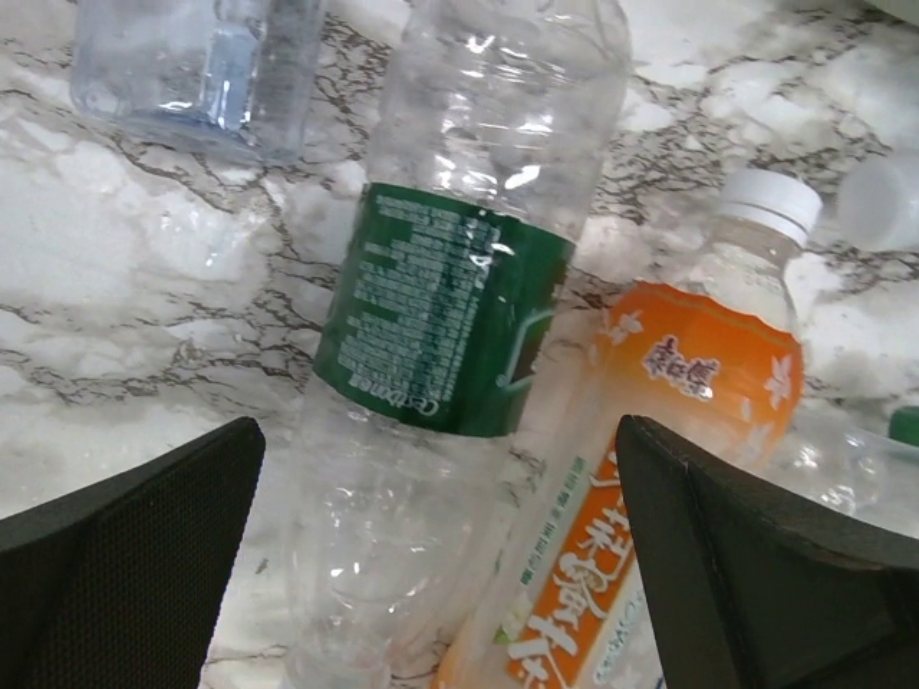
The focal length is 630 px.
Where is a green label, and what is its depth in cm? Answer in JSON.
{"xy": [451, 273], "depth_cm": 14.7}
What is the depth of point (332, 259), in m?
0.20
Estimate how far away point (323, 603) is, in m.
0.22
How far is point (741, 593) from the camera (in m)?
0.09
